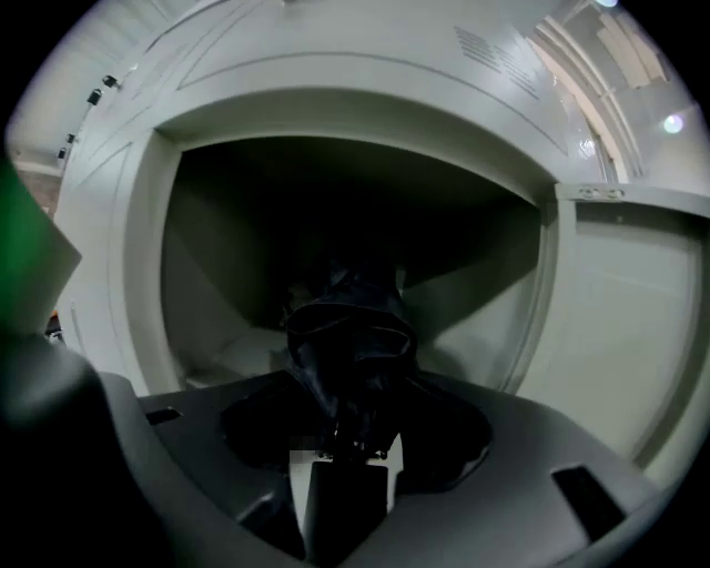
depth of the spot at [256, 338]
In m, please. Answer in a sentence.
From the viewpoint of this photo, the spot at [256, 338] is 0.248 m away.
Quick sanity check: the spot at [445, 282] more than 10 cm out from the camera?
Yep.
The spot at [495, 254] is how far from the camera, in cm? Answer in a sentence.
The spot at [495, 254] is at a depth of 14.8 cm.
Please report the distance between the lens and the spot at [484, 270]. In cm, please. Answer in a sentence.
In camera coordinates, the spot at [484, 270] has a depth of 16.5 cm.
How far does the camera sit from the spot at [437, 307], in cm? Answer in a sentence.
The camera sees the spot at [437, 307] at a depth of 26.4 cm.
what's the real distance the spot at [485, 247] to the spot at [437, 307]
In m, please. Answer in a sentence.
The spot at [485, 247] and the spot at [437, 307] are 0.130 m apart.
